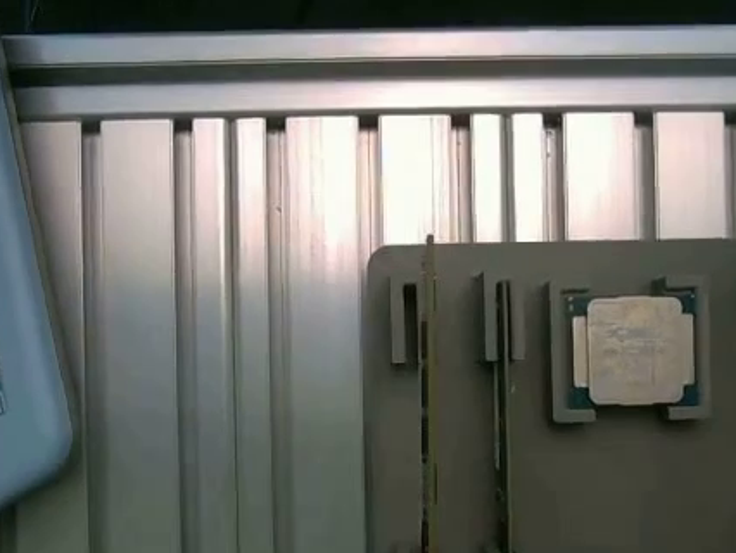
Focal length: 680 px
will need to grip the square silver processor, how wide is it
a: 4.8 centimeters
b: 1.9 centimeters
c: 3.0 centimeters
a
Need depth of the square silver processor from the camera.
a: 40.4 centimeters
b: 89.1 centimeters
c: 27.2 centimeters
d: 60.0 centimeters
c
